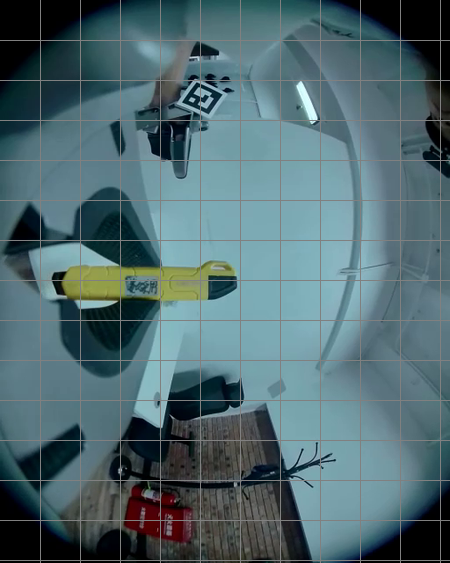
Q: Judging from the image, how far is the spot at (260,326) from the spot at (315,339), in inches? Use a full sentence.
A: The spot at (315,339) lies at a distance from the spot at (260,326) of about 27.9 inches.
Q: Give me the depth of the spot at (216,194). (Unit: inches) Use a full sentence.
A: Seen from the camera, the spot at (216,194) lies at a depth of 25.1 inches.
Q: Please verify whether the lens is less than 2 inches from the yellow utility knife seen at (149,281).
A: no
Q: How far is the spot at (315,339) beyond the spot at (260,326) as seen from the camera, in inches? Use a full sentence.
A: Compared with the spot at (260,326), the spot at (315,339) is farther from the lens by 6.3 inches.
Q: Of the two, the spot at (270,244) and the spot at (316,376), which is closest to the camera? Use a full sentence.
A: Of the spot at (270,244) and the spot at (316,376), the lower depth value goes to the spot at (270,244).
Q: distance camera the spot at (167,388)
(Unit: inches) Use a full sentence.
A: From the viewpoint of this photo, the spot at (167,388) is 20.6 inches away.
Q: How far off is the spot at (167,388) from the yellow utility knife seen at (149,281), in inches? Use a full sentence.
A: The 3D distance between the yellow utility knife seen at (149,281) and the spot at (167,388) comes to 27.8 inches.
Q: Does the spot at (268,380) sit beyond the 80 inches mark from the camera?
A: no
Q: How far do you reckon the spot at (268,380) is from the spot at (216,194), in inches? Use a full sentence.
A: The straight-line distance between the spot at (268,380) and the spot at (216,194) is 71.4 inches.
